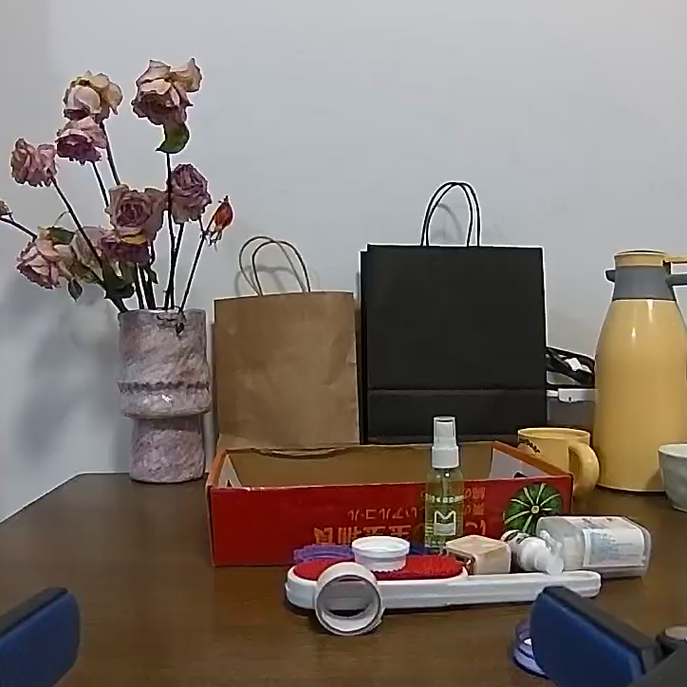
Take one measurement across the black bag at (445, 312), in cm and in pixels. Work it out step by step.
Actual size ≈ 25.9 cm
Opposite edges: (360, 314), (544, 311)
Apparent size = √((544 - 360)² + (314 - 311)²) = 184 px
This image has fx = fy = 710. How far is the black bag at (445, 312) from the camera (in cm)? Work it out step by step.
Distance = focal length · actual size / apparent size = 710 · 25.9 / 184 = 99.9 cm
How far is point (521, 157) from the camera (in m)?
1.033
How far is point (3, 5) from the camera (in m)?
1.005
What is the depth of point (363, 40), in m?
1.014
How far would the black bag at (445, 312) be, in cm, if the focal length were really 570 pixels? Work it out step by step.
Distance = focal length · actual size / apparent size = 570 · 25.9 / 184 = 80.2 cm
